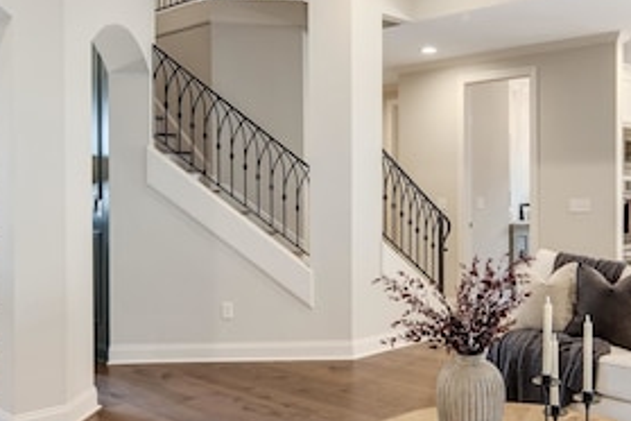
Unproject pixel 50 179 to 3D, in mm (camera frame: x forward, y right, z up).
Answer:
(4352, -1457, 188)

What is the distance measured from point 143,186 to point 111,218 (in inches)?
13.3

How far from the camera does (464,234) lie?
26.0 feet

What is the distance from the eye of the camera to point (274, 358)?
5792 mm

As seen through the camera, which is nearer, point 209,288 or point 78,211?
point 78,211

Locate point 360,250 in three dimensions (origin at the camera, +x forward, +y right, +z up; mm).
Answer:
(5771, 389, -309)

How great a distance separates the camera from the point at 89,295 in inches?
187

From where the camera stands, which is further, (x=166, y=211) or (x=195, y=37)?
(x=195, y=37)

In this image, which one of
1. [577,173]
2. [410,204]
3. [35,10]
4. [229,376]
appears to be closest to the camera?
[35,10]

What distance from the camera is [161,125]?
7524mm

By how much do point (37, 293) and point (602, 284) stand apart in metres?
3.15

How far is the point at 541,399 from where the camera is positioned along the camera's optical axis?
12.9 feet

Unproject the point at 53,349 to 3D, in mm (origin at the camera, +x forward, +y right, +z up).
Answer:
(4412, -1439, -771)

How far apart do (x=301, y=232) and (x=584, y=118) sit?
2.99m

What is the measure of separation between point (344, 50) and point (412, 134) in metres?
2.96

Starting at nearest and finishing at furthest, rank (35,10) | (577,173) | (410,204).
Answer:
(35,10)
(577,173)
(410,204)

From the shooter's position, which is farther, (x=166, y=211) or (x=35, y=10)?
(x=166, y=211)

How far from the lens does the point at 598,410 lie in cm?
340

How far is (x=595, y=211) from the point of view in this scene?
21.7ft

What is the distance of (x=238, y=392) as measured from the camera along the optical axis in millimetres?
4983

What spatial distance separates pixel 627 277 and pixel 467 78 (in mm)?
4376

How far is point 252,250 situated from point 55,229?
5.61 ft

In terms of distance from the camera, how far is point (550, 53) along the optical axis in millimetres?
6934
